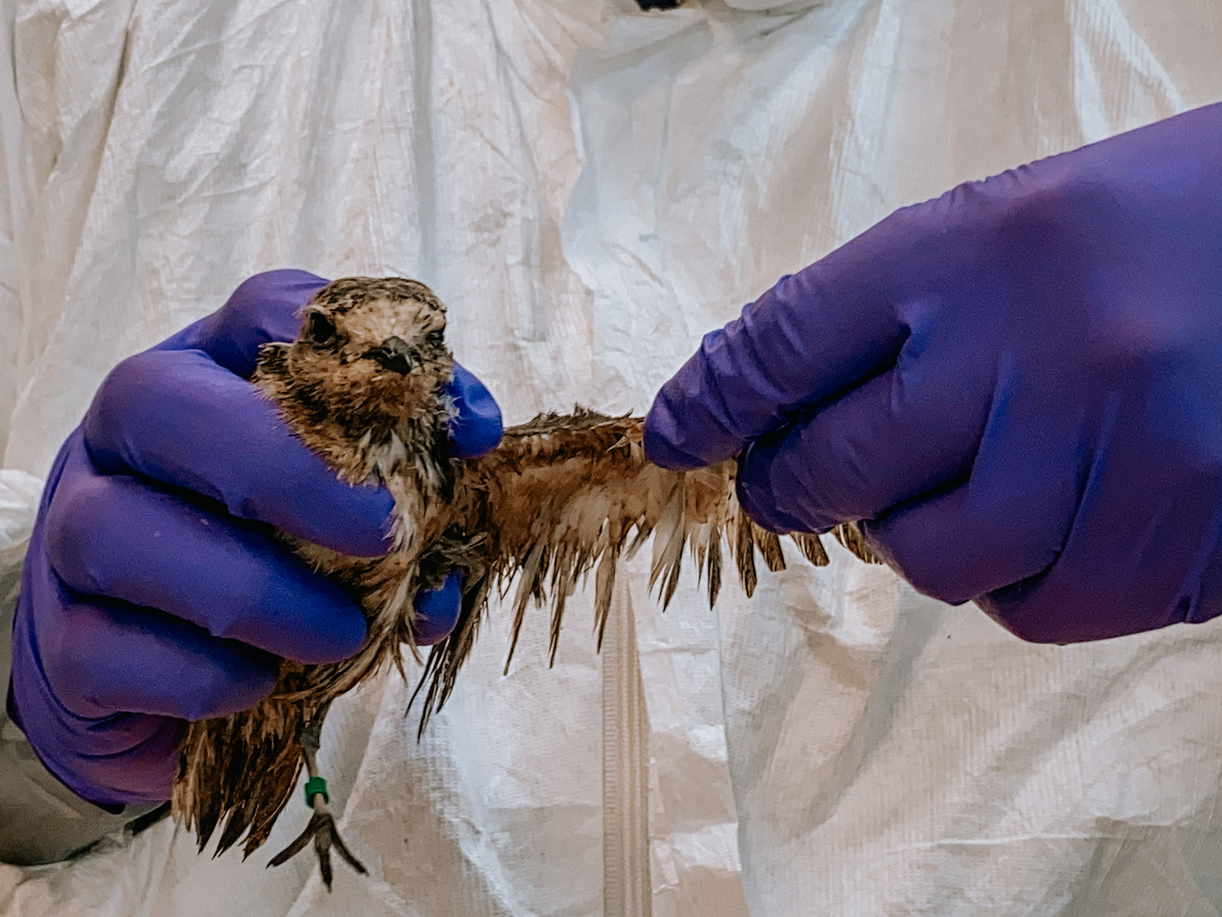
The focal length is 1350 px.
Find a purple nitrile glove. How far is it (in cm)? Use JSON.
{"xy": [194, 550], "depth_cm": 24.5}
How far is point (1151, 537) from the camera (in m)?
0.210
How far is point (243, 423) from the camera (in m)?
0.242
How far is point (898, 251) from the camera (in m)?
0.228
